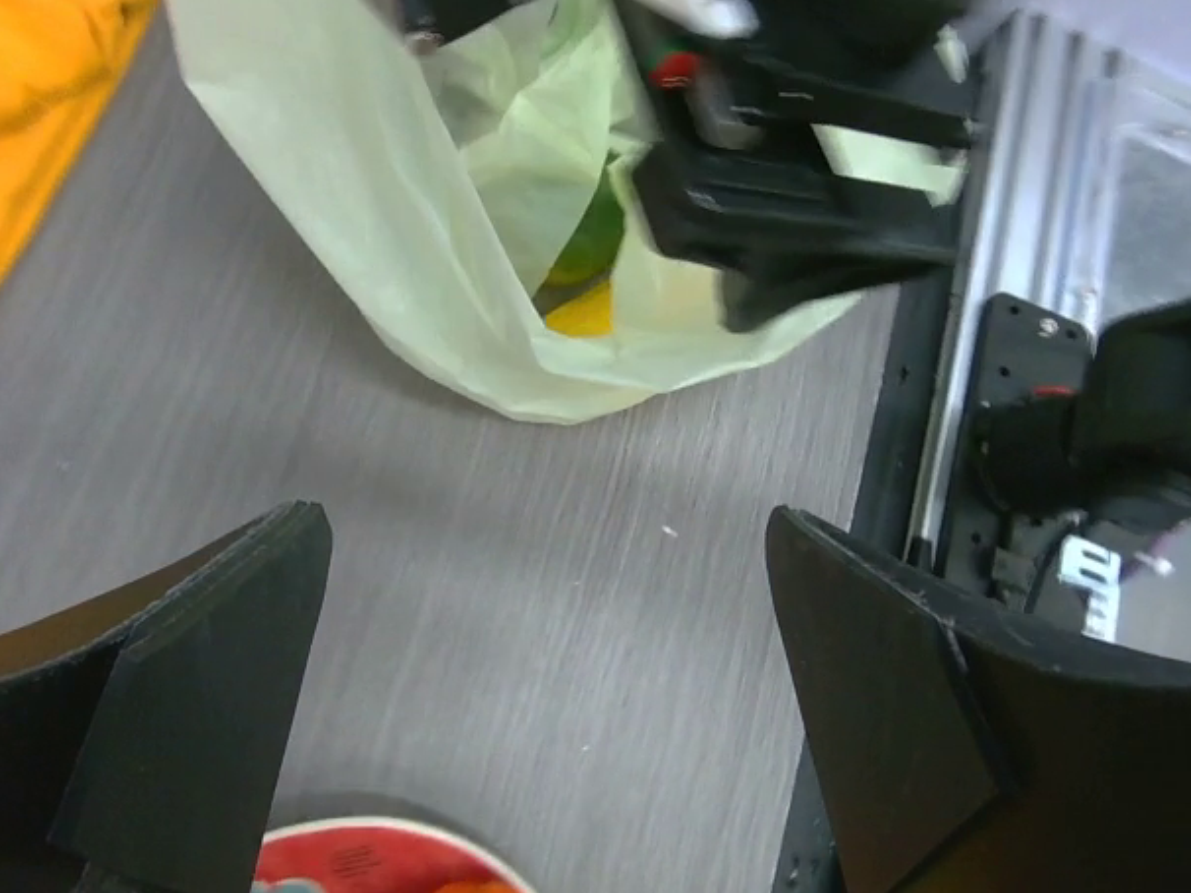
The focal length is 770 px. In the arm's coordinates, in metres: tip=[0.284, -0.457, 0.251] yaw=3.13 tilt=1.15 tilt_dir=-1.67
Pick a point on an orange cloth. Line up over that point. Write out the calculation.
Orange cloth: pixel (36, 30)
Where the gripper would land: (463, 590)
Gap right in the picture ≈ -0.201 m
Gap up in the picture ≈ 0.243 m
Picture right, in the arm's axes = (cos(yaw), sin(yaw)) = (cos(3.13), sin(3.13)) = (-1.000, 0.012)
Picture up, in the arm's axes = (-sin(yaw), cos(yaw)) = (-0.012, -1.000)
Move = gap right * picture right + gap up * picture up = -0.201 * (-1.000, 0.012) + 0.243 * (-0.012, -1.000) = (0.198, -0.245) m
Goal = tip + move = (0.284, -0.457) + (0.198, -0.245) = (0.482, -0.702) m
Distance to move = sqrt(0.198^2 + (-0.245)^2) = 0.315 m
Lined up before the move (within 0.02 m)? 0.315 >= 0.02, so no
